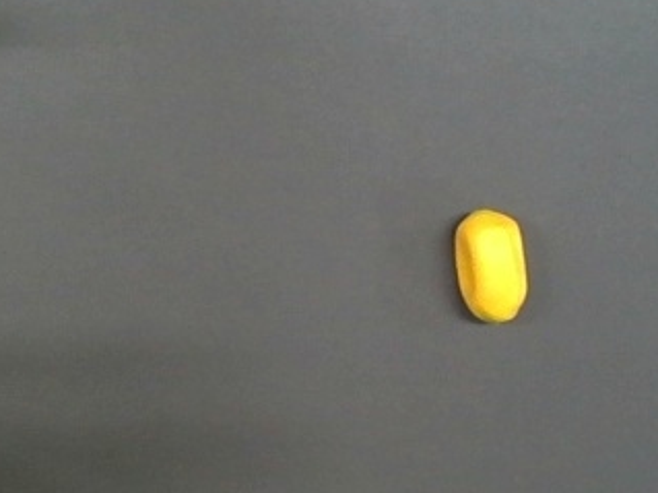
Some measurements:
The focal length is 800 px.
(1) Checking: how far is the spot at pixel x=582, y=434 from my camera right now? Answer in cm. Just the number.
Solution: 62.6
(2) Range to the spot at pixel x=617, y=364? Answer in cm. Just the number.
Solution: 61.6
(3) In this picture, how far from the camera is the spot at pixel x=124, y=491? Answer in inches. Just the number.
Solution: 24.6
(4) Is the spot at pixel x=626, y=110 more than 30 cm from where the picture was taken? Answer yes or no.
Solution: Yes.
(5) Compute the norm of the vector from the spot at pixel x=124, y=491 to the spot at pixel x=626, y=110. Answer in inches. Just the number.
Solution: 18.9
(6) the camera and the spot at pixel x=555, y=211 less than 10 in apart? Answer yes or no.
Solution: No.
